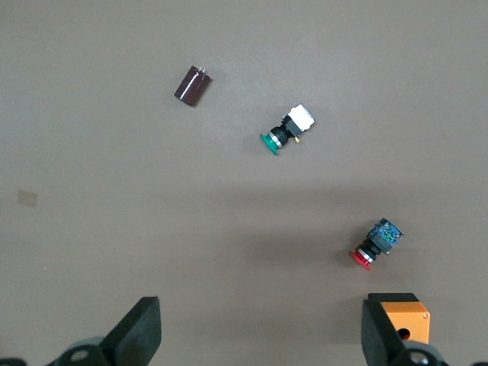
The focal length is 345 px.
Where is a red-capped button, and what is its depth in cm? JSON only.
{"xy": [376, 245], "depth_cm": 52.0}
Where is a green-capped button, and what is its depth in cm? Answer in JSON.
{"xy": [287, 131], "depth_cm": 49.8}
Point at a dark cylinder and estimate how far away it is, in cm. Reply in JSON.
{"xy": [192, 85], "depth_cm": 48.7}
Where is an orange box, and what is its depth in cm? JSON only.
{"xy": [405, 314], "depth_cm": 49.6}
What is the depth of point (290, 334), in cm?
57.0
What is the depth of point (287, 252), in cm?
54.9
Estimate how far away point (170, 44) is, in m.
0.505
